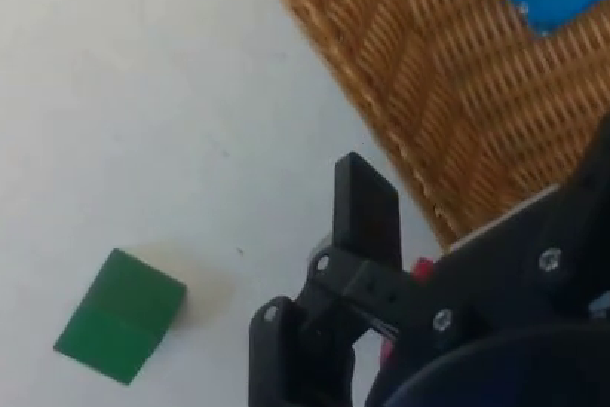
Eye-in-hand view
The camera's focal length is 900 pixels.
The green cube — how wide is it in reality?
Answer: roughly 5 centimeters
